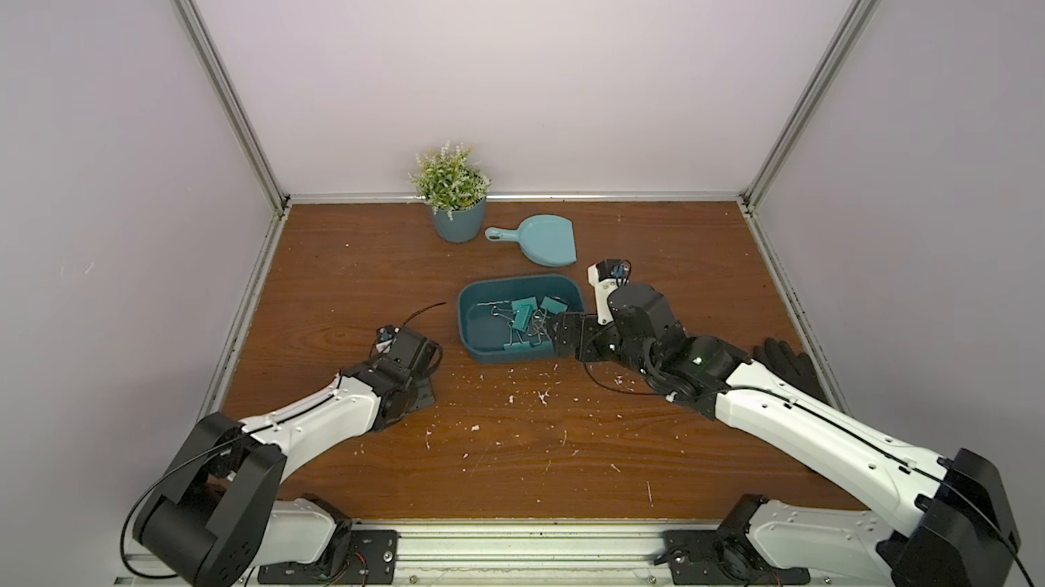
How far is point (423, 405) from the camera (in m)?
0.82
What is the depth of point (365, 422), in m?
0.61
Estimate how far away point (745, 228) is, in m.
1.18
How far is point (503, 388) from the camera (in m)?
0.92
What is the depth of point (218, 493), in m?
0.49
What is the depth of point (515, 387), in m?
0.92
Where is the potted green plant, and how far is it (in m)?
(448, 179), 1.029 m
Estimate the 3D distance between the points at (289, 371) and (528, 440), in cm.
46.9
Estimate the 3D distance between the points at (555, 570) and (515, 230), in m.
0.65
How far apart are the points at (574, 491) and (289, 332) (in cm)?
62.0
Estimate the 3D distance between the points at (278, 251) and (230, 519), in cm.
80.8
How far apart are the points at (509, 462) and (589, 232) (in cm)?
55.0
